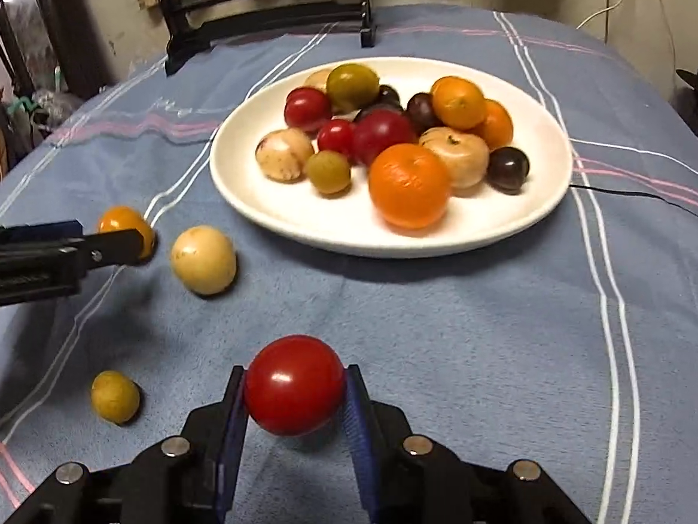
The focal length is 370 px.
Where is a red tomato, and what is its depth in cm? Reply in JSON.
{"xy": [294, 384], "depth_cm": 10.4}
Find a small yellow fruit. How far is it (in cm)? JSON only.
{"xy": [116, 397], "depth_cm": 15.7}
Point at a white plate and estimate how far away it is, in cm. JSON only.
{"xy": [422, 243], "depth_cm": 15.6}
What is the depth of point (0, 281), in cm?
11.4
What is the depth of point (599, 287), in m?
0.15
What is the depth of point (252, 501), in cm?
13.1
